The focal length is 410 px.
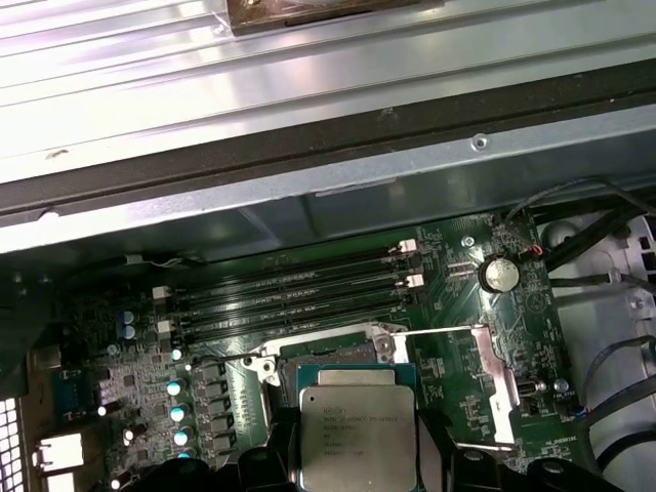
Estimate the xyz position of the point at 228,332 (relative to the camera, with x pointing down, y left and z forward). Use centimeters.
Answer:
(5.0, 6.1, 24.9)

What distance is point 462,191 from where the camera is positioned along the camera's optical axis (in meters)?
0.186

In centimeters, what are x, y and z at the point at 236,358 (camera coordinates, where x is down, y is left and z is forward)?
(6.5, 5.6, 24.6)

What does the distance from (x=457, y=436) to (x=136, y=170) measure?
0.225 metres

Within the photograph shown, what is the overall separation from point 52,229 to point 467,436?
23.4cm

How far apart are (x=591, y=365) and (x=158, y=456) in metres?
0.274

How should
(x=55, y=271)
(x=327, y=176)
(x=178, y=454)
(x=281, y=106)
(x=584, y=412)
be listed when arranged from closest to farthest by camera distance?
(x=327, y=176) → (x=55, y=271) → (x=584, y=412) → (x=178, y=454) → (x=281, y=106)

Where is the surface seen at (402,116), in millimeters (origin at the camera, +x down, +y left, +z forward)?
(-35, -19, 105)

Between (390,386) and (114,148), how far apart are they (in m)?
0.259

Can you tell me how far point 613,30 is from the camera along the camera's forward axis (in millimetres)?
284

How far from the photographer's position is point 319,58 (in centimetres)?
29.2

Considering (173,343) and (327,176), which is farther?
(173,343)

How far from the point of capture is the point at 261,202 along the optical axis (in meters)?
0.106

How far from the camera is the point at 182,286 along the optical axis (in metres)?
0.252

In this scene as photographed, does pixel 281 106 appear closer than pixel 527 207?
No

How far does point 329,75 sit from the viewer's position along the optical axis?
0.290 metres

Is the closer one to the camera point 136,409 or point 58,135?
point 136,409

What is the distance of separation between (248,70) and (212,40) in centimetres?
3.7

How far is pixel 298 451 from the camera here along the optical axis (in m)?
0.138

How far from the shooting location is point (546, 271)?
0.815 ft

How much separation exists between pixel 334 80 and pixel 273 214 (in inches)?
6.54

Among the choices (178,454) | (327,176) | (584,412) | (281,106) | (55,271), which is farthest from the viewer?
(281,106)

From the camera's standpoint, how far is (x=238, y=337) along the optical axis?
248mm
